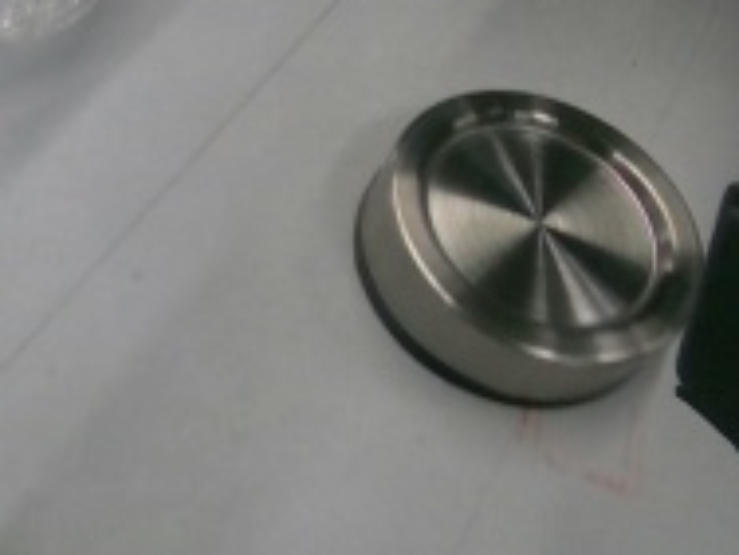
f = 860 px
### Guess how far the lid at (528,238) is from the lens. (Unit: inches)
The distance between the lens and the lid at (528,238) is 7.5 in.

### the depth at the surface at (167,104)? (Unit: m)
From where the picture was taken, the surface at (167,104) is about 0.204 m away.

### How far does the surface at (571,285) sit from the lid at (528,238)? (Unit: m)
Taking depth into account, the lid at (528,238) and the surface at (571,285) are 0.013 m apart.

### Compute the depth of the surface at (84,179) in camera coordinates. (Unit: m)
The range from the camera to the surface at (84,179) is 0.186 m.

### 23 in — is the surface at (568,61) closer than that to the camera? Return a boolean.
True

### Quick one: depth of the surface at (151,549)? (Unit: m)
The surface at (151,549) has a depth from the camera of 0.150 m.

